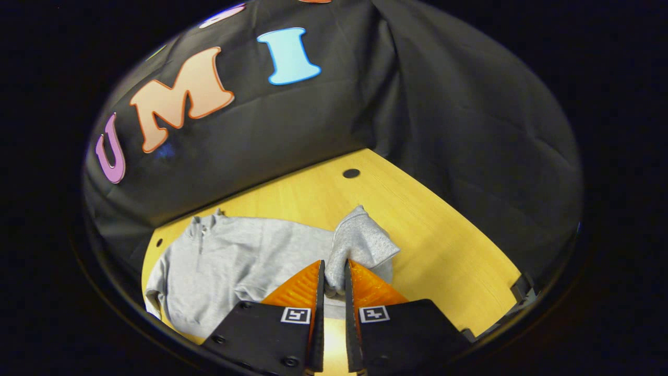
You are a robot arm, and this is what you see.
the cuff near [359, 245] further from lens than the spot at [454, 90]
No
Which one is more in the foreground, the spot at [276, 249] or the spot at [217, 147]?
Between the spot at [276, 249] and the spot at [217, 147], the lens is nearest to the spot at [276, 249].
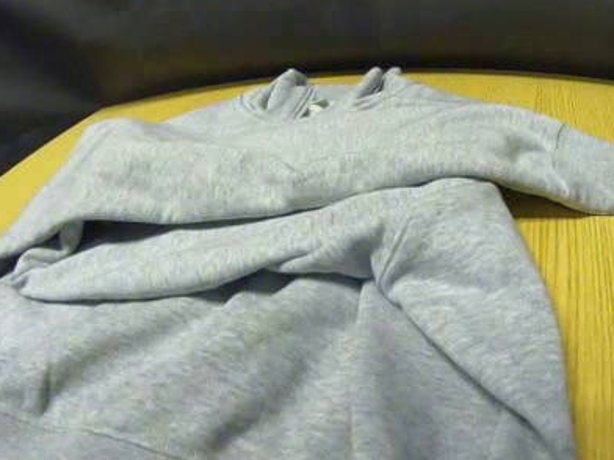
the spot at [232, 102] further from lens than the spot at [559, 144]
Yes
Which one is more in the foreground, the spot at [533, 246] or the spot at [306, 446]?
Between the spot at [533, 246] and the spot at [306, 446], the lens is nearest to the spot at [306, 446].
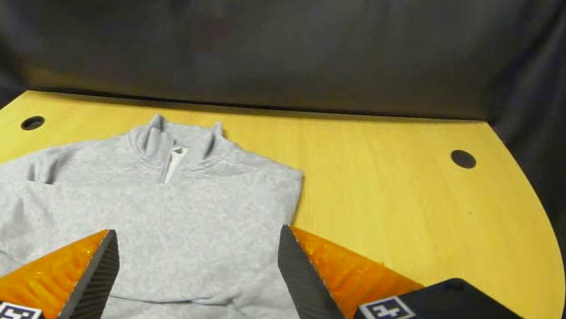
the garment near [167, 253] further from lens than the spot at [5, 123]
No
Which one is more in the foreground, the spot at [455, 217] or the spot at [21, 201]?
Between the spot at [455, 217] and the spot at [21, 201], the lens is nearest to the spot at [21, 201].
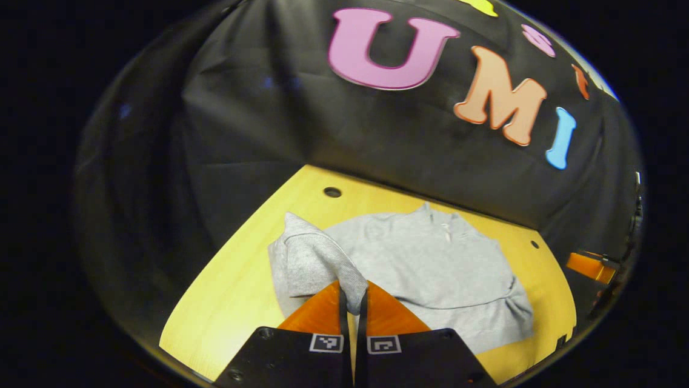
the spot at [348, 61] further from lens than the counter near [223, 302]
Yes
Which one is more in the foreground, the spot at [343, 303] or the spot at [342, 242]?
Between the spot at [343, 303] and the spot at [342, 242], the lens is nearest to the spot at [343, 303].
